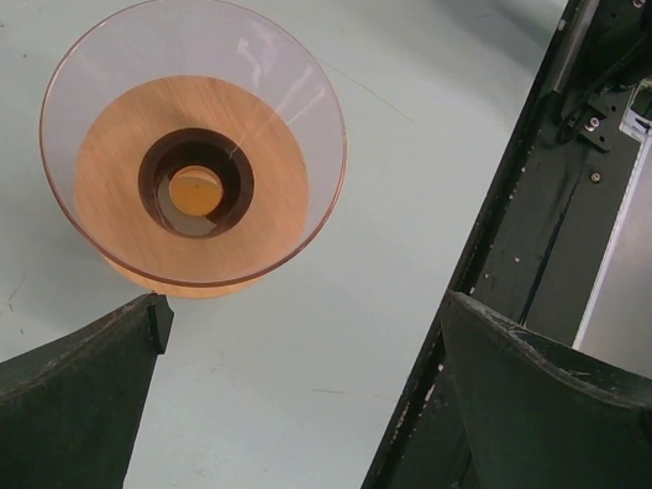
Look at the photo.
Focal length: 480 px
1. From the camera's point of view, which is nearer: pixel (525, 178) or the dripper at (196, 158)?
the dripper at (196, 158)
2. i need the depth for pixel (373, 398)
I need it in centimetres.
41.0 centimetres
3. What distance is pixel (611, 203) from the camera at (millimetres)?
510 millimetres
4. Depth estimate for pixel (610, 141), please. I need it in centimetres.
51.7 centimetres
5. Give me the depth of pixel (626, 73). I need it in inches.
19.6 inches
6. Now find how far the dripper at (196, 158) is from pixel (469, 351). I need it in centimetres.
19.0 centimetres
